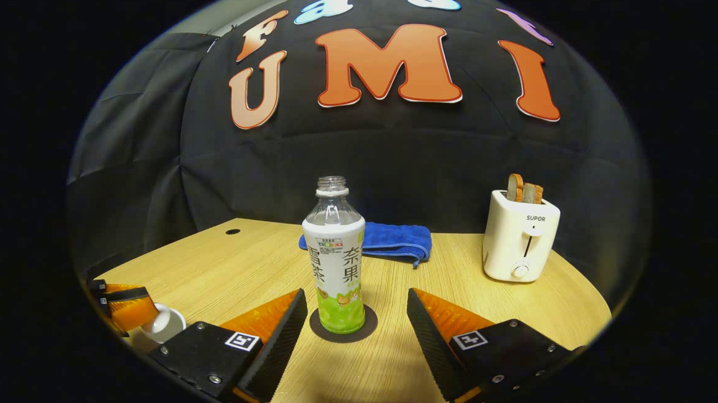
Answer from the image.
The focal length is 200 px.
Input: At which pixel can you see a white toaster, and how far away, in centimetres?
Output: <521, 240>, 22.2 centimeters
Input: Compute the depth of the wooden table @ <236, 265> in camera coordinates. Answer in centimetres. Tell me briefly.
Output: The wooden table @ <236, 265> sits about 35.2 centimeters away.
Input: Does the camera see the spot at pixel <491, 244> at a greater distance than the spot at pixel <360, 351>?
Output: Yes
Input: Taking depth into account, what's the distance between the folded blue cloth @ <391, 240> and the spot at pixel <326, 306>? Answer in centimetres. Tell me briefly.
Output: My estimate is 24.1 centimeters.
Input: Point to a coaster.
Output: <368, 326>
